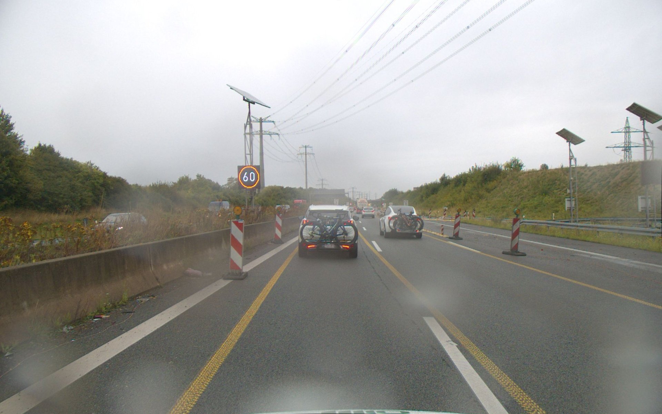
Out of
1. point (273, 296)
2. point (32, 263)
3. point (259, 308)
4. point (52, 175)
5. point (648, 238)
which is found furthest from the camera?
point (52, 175)

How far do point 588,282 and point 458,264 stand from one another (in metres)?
3.89

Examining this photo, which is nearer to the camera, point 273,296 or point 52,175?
point 273,296

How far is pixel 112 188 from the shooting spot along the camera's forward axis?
71.4 m

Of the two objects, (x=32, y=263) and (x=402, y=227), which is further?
(x=402, y=227)

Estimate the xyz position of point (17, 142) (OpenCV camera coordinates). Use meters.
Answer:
(-33.07, -6.06, 57.62)

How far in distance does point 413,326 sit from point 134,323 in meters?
3.61

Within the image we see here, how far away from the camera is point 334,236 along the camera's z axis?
15.9m

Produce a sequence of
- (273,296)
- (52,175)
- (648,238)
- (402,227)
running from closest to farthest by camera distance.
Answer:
(273,296) < (648,238) < (402,227) < (52,175)

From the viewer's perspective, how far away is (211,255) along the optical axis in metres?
14.4

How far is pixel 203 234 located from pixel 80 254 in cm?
562

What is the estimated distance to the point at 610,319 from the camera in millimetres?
7720

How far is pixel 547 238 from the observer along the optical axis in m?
28.3

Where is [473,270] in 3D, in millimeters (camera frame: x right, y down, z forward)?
(3355, 1562, 13627)

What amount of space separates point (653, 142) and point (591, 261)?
14.7m

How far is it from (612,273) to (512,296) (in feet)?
16.5

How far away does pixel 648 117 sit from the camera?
93.2ft

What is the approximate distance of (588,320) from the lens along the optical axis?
7.72m

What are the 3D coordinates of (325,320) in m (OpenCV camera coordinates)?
(-0.15, 1.51, 7.57)

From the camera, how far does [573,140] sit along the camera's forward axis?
37.2 m

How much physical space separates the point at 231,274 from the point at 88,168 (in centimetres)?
6564

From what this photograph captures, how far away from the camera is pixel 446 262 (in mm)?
15648

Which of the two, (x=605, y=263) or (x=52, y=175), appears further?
(x=52, y=175)
